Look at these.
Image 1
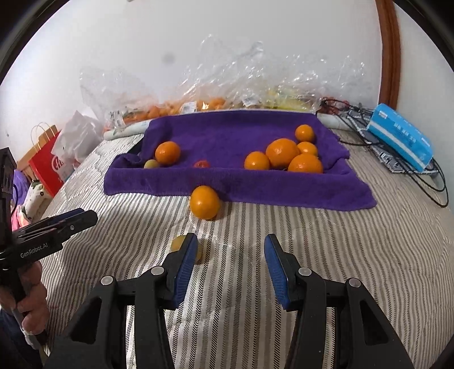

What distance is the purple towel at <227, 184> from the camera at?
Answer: The purple towel at <227, 184> sits about 19.2 centimeters away.
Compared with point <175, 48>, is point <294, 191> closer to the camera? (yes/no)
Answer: Yes.
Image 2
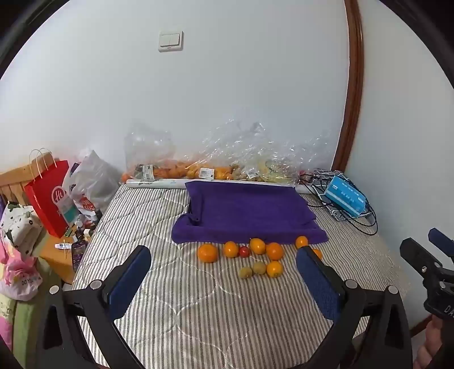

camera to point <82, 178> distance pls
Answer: Roughly 47.0 centimeters.
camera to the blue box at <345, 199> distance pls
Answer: The camera is 49.1 centimeters from the blue box at <345, 199>.
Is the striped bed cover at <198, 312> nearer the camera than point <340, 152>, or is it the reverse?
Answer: Pretty sure it's the striped bed cover at <198, 312>.
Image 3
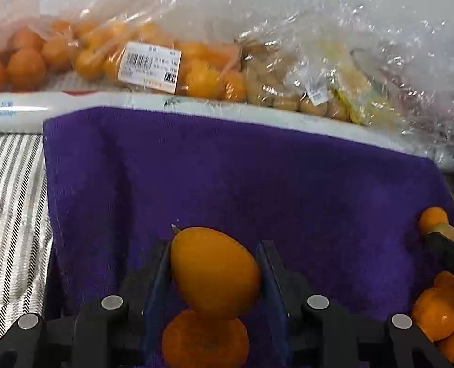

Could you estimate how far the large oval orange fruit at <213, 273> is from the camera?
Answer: The depth is 9.9 centimeters.
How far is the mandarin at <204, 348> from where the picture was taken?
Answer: Looks like 10.9 centimeters.
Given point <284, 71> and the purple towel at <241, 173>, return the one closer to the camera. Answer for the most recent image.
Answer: The purple towel at <241, 173> is closer to the camera.
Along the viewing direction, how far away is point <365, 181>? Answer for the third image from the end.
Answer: 20.1 centimeters from the camera.
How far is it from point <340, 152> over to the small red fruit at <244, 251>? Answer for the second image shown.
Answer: That's roughly 72.0 centimeters.
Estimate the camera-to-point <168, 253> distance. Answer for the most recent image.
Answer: About 11.0 centimeters.
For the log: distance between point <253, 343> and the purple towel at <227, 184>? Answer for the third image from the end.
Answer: My estimate is 15.7 centimeters.
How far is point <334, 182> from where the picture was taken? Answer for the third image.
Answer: Close to 22.7 centimeters.
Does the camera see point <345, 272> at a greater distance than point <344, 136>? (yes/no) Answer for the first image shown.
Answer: No.
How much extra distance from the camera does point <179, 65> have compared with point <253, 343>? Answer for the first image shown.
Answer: It's 30.6 centimeters deeper.
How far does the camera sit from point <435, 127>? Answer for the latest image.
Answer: Its depth is about 24.6 centimeters.
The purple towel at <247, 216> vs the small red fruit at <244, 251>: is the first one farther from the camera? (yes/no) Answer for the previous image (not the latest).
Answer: Yes.
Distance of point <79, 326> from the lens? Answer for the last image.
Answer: Its depth is about 6.4 centimeters.
